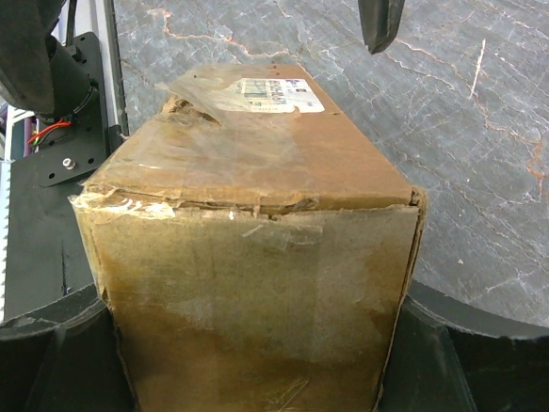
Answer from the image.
closer to camera (pixel (484, 385) vs pixel (385, 4)) ... Pixel (484, 385)
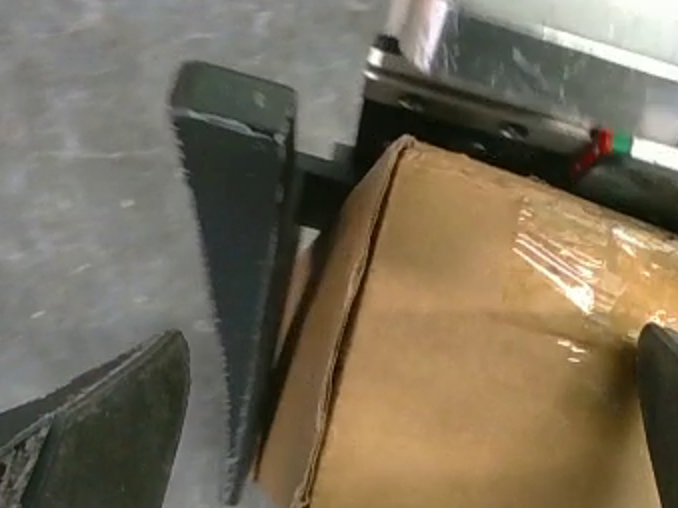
closer to camera (pixel (49, 19) vs pixel (671, 197)) ... Pixel (671, 197)
